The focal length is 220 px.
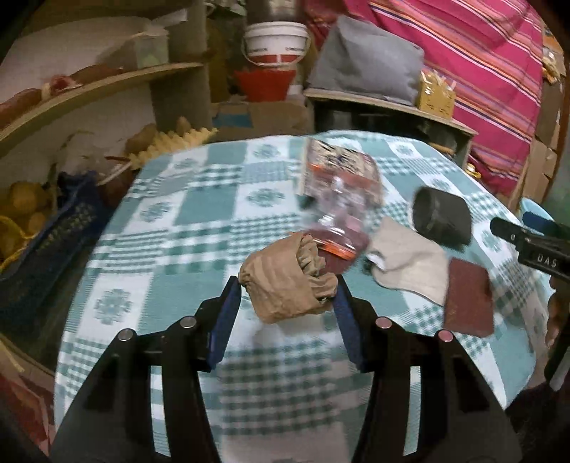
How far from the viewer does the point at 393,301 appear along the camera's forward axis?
0.555 ft

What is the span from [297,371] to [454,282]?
16.6 cm

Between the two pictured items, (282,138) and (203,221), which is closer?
(203,221)

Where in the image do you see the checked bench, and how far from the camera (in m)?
(199,213), 0.265 m

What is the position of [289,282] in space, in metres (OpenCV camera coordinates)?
(0.002, 0.026, 0.101)

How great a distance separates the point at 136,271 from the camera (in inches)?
7.56

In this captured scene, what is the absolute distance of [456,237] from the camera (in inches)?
7.64

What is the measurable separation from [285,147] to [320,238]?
26.9 centimetres

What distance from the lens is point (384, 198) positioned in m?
0.288

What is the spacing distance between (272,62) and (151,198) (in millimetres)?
830

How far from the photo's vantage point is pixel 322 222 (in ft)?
0.696

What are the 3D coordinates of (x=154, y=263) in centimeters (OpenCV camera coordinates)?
(-13.9, 3.9, 20.2)

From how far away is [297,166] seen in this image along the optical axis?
0.361 meters

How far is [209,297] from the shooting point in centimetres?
17.6

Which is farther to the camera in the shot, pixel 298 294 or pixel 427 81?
pixel 427 81

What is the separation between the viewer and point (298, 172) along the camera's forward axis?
344mm

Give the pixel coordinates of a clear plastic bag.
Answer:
(337, 199)

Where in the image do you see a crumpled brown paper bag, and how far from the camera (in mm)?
[285, 285], 101 mm

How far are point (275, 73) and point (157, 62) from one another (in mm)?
412

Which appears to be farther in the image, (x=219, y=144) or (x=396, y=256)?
(x=219, y=144)

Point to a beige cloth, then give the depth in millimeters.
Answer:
[410, 263], 179 millimeters

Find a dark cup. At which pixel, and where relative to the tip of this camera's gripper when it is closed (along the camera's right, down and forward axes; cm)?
[441, 219], offset (17.1, -4.3, 6.4)
